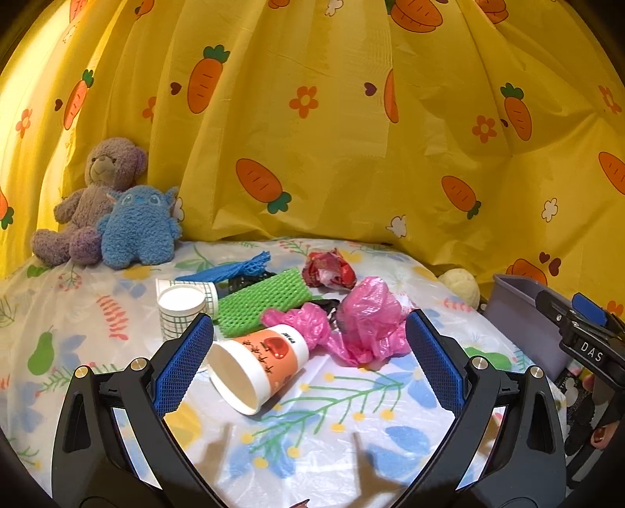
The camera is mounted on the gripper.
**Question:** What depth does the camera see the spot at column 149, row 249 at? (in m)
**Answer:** Roughly 0.391 m from the viewpoint.

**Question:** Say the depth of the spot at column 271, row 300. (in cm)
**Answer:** Estimated at 27.7 cm.

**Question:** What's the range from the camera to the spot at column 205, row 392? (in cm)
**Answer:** About 18.3 cm.

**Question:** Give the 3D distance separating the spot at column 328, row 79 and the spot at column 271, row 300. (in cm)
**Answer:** approx 46.3 cm

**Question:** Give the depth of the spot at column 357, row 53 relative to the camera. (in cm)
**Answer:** Close to 37.1 cm.

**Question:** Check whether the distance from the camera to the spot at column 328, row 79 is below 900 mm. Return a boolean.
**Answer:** True

